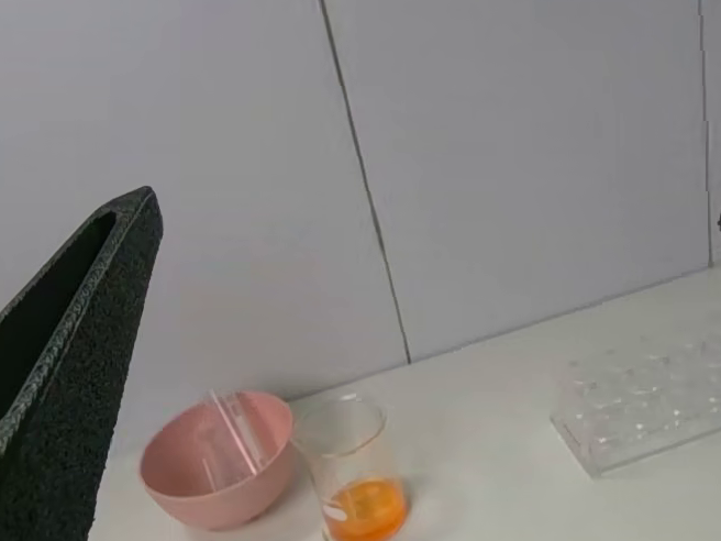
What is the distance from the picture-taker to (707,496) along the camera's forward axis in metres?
0.571

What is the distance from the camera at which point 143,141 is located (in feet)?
2.225

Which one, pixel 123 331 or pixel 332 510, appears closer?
pixel 123 331

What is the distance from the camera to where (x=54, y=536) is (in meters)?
0.082

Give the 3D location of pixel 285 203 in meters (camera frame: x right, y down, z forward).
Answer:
(-0.077, -0.069, 0.733)

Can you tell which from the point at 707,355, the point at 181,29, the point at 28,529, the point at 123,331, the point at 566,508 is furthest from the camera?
the point at 707,355

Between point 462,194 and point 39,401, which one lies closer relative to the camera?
point 39,401

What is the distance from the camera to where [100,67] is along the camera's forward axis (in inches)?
25.31

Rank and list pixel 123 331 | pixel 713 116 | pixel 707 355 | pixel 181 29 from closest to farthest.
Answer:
pixel 123 331, pixel 181 29, pixel 707 355, pixel 713 116

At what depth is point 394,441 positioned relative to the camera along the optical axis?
717 mm

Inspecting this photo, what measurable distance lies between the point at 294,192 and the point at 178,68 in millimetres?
165

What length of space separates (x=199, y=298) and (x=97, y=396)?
2.235 ft

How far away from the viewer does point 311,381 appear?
0.836 m

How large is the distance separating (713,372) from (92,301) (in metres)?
0.710

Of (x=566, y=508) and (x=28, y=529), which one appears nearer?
(x=28, y=529)

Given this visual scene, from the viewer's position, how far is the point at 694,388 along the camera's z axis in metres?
0.672

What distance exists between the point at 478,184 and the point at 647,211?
0.709 ft

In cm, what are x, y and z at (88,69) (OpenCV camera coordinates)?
(-24.7, -18.3, 64.2)

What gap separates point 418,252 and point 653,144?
291 mm

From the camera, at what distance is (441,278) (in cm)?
80.7

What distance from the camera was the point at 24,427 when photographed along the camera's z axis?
0.076 metres

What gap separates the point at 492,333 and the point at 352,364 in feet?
0.561

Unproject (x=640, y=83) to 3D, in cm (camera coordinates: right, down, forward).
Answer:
(30.2, -20.2, 74.3)
